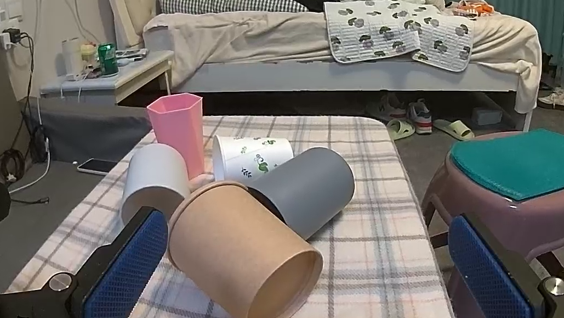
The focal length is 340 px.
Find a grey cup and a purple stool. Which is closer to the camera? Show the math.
Grey cup: pixel (311, 186), depth ~ 29.0 cm
Purple stool: pixel (536, 226), depth ~ 38.7 cm
Comparison: 29.0 < 38.7
Closer: grey cup
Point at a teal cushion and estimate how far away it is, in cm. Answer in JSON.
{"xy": [521, 166], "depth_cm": 47.4}
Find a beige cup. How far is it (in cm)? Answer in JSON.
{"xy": [228, 243], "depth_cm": 20.0}
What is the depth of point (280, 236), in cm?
20.8
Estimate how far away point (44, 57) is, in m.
0.987
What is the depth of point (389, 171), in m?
0.410
